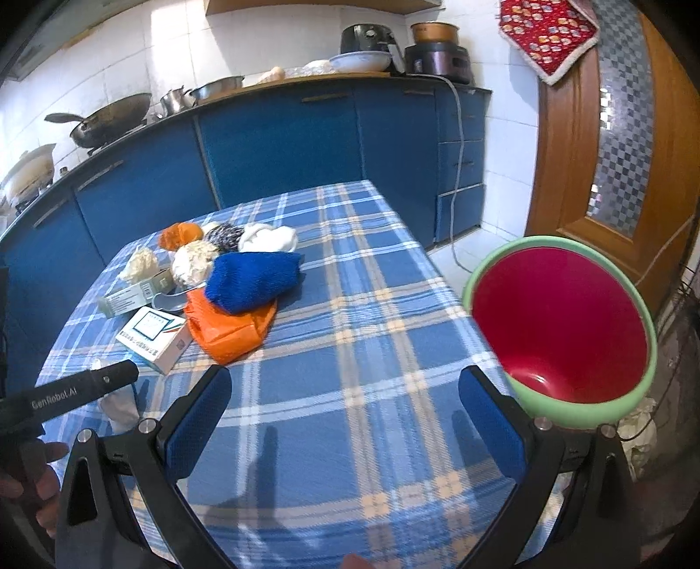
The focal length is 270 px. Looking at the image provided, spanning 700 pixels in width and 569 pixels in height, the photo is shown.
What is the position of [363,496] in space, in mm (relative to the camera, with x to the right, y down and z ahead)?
(8, 104, 105)

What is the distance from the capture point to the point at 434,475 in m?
0.11

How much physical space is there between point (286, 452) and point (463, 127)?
129.2 centimetres

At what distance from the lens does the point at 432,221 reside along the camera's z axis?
1.16 meters

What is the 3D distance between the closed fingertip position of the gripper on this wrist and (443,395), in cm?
6.4

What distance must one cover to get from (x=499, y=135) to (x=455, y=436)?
139.3 cm

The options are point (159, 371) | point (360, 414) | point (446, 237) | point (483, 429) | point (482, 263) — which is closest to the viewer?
point (483, 429)

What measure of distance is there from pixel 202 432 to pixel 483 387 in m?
0.10

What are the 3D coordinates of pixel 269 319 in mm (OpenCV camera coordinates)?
(-62, 24, 208)

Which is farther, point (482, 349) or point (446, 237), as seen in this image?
point (446, 237)

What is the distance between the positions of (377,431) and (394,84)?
3.193ft

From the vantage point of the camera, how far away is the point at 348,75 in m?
0.61

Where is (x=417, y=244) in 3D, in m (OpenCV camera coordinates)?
(0.074, -0.047, 0.275)

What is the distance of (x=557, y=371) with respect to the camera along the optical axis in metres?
0.34

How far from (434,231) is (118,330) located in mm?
1225

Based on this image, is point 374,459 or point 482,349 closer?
point 374,459

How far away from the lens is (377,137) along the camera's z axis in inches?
31.19

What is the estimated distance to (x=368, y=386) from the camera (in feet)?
0.52

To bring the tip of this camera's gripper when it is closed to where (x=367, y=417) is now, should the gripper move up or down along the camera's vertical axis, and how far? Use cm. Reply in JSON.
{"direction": "down", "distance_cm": 3.7}

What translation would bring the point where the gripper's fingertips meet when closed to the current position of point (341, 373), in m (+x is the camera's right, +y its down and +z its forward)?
(-0.004, 0.017, 0.038)

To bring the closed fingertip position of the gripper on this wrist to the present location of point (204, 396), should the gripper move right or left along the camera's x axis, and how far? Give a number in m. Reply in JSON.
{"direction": "left", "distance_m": 0.053}

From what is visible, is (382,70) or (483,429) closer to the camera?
(483,429)

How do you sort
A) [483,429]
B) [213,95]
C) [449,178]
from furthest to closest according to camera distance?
[449,178] > [213,95] > [483,429]

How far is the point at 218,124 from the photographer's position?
53.1 centimetres

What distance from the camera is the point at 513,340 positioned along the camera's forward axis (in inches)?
14.95

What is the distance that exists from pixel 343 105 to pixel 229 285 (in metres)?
0.73

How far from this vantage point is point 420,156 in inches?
36.40
